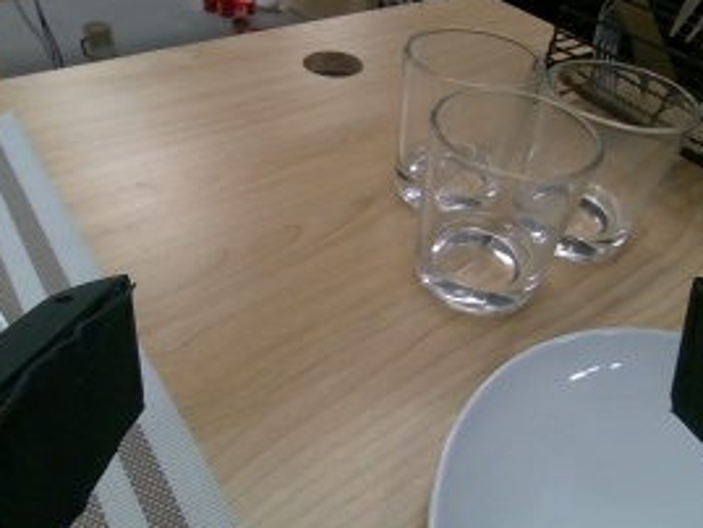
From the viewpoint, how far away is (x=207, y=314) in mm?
263

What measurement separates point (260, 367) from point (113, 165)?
0.176 meters

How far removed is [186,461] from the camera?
0.211 m

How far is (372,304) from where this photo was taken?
0.902 ft

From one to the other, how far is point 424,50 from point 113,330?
277mm

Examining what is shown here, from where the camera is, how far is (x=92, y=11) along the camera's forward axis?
2.127m

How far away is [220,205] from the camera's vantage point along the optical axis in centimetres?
32.2

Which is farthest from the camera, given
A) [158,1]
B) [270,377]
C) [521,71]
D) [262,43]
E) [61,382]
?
[158,1]

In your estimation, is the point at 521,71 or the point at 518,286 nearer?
the point at 518,286

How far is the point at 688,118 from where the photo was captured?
0.884ft

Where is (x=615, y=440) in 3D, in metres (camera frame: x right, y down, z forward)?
(0.104, 0.070, 0.223)

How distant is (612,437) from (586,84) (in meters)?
0.186

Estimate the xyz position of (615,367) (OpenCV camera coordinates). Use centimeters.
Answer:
(11.0, 4.3, 23.6)

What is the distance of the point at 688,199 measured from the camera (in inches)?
14.12

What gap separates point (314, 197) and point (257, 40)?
225mm

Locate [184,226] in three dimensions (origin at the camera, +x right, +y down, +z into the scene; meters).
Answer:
(-0.090, -0.020, 0.307)

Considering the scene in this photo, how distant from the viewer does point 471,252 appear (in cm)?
24.9

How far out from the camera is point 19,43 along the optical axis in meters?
1.862

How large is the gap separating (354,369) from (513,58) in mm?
194

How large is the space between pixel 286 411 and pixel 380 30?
0.405 meters

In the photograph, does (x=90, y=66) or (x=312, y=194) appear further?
(x=90, y=66)

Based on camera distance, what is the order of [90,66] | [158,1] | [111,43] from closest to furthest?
[90,66]
[111,43]
[158,1]
